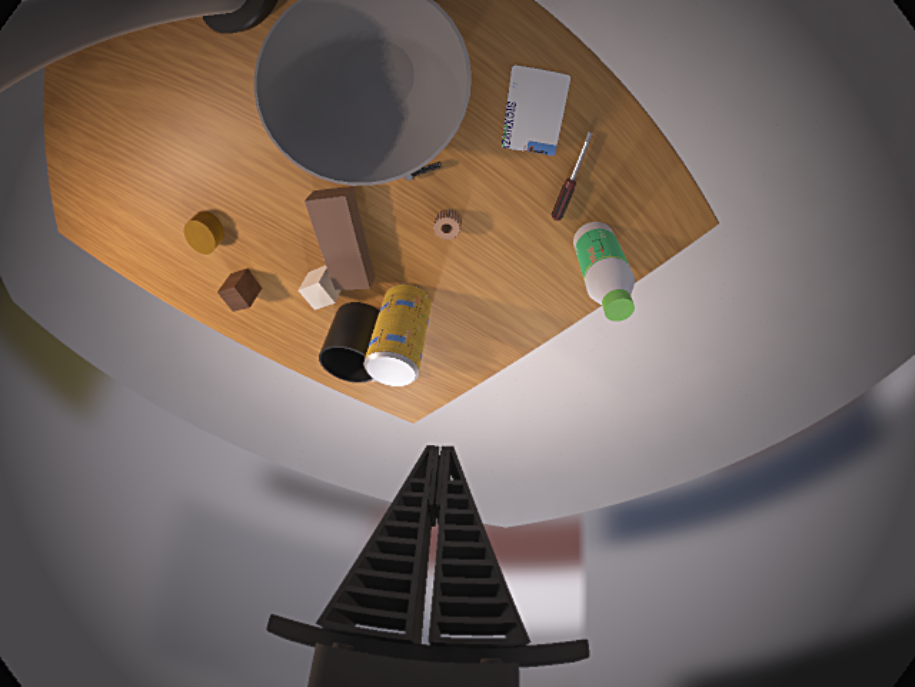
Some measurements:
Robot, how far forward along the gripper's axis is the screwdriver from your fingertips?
27.2 cm.
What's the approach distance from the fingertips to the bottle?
21.6 cm.
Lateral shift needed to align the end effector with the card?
6.8 cm to the right.
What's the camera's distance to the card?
26.5 cm.
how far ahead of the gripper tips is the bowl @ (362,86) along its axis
25.8 cm.
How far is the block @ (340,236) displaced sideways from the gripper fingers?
13.9 cm to the left.
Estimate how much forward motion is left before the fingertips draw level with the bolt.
27.8 cm.
